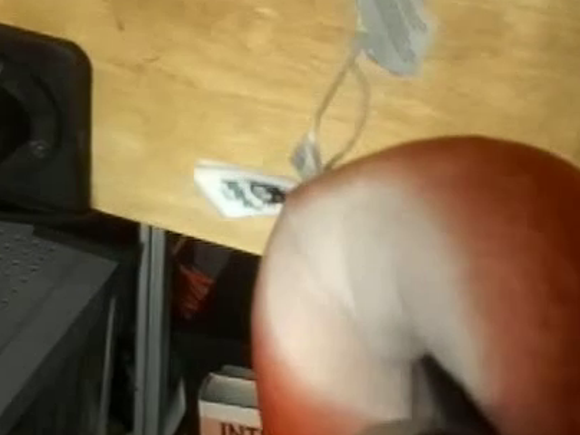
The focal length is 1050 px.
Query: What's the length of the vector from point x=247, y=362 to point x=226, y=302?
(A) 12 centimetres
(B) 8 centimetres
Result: B
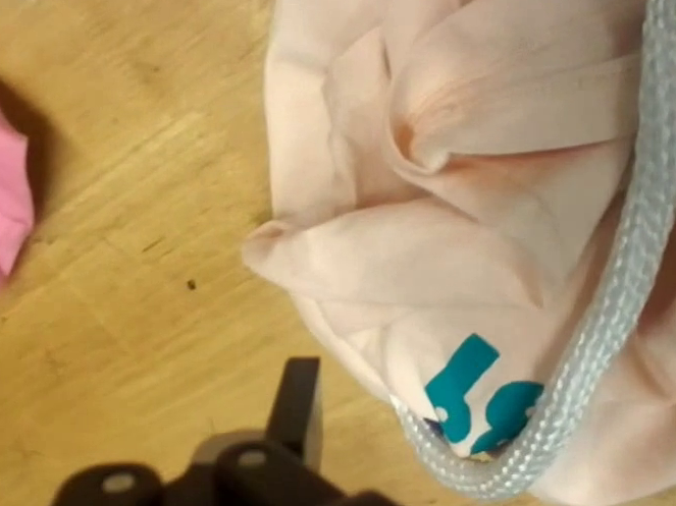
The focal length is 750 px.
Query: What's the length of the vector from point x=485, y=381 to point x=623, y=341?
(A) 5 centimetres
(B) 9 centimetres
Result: A
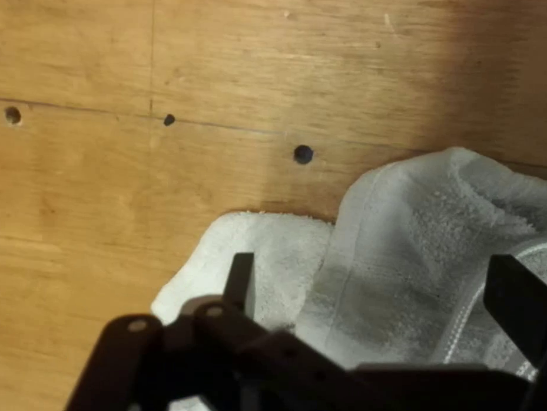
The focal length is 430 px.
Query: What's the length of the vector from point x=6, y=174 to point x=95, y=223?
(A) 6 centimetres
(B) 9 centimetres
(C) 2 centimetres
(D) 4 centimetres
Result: A
